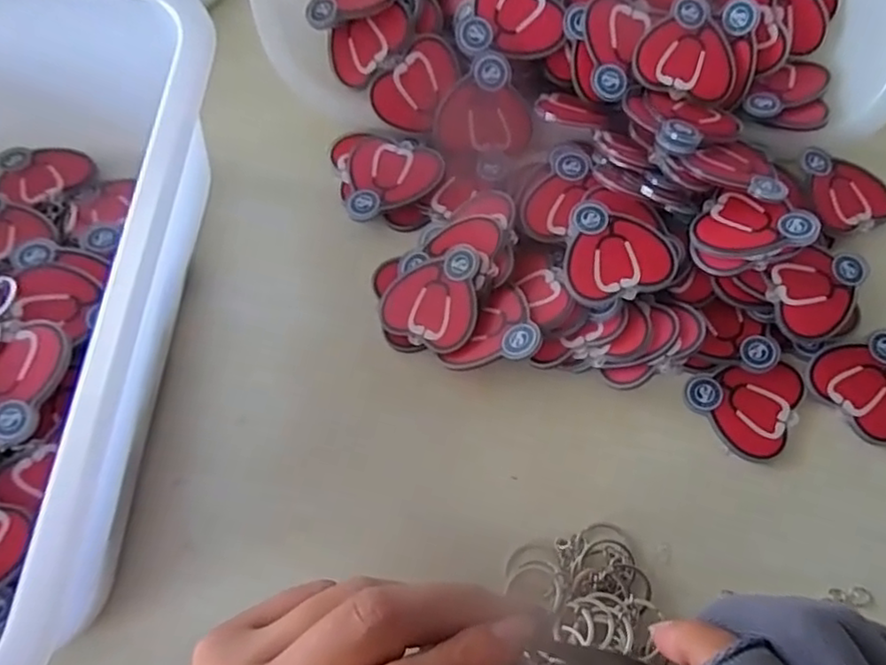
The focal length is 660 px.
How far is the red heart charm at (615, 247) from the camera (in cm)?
31.5
